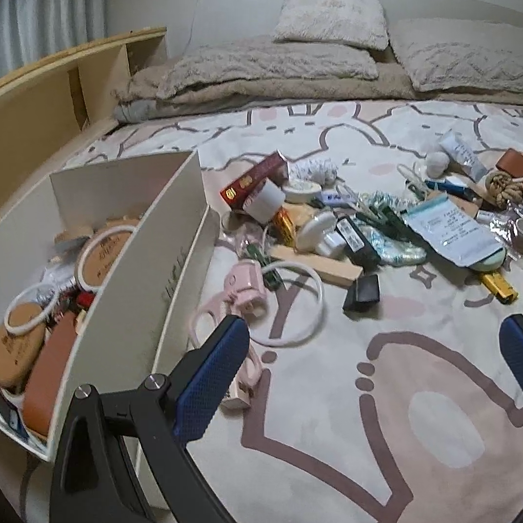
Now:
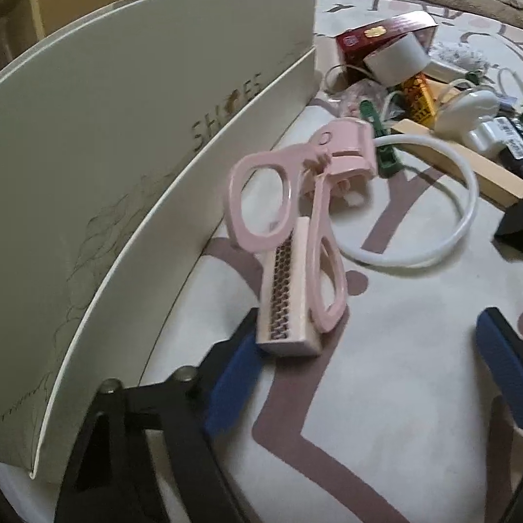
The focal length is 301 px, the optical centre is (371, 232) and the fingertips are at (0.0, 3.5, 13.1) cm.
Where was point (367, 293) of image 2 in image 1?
[277, 361]
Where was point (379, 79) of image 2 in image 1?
[255, 219]
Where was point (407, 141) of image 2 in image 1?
[280, 265]
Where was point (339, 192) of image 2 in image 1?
[248, 311]
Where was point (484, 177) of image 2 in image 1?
[331, 274]
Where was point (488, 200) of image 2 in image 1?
[337, 285]
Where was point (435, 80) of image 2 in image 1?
[294, 203]
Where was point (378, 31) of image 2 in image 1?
[248, 181]
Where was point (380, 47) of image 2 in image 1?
[251, 193]
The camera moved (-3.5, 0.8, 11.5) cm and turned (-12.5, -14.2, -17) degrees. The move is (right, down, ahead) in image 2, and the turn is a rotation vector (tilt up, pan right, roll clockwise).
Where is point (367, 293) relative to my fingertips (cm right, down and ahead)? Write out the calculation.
Match in image 1: (277, 361)
Lens distortion: too large to triangulate
Estimated depth ≈ 12.7 cm
Right of the camera = (x − centre x) × depth / focal length = (367 − 371) × 12.7 / 301 = -0.2 cm
Down from the camera = (y − centre y) × depth / focal length = (293 − 232) × 12.7 / 301 = 2.6 cm
From the fingertips = (right, down, depth) − fingertips = (-0.2, 2.6, 12.7) − (0.0, 3.5, 13.1) = (-0.2, -0.9, -0.4) cm
If I closed now, would that point be between the fingertips? yes
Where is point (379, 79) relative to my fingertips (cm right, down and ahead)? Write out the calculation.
Match in image 1: (255, 219)
Lens distortion: too large to triangulate
Estimated depth ≈ 20.9 cm
Right of the camera ≈ 0.6 cm
Down from the camera ≈ -11.7 cm
From the fingertips = (right, down, depth) − fingertips = (0.6, -11.7, 20.9) − (0.0, 3.5, 13.1) = (0.6, -15.2, 7.8) cm
If I closed now, would that point be between the fingertips? no
